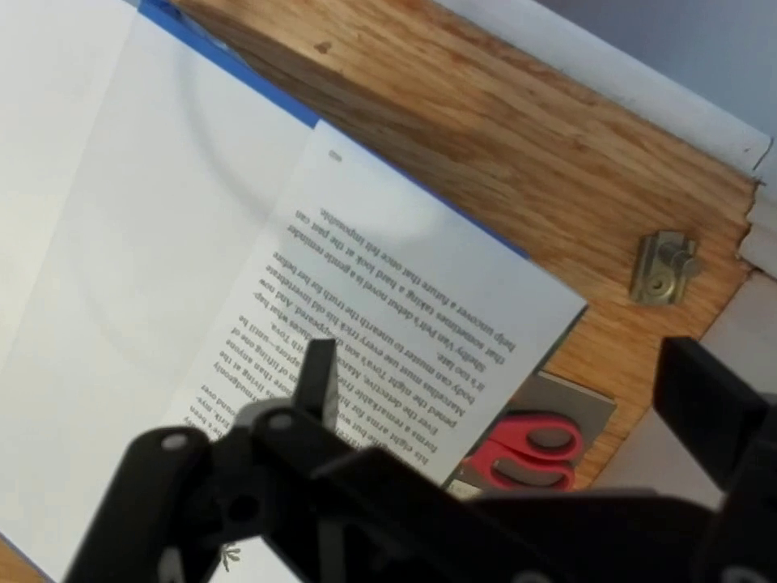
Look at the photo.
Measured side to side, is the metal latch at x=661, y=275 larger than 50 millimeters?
No
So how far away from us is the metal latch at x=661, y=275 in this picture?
It's 26.9 centimeters away.
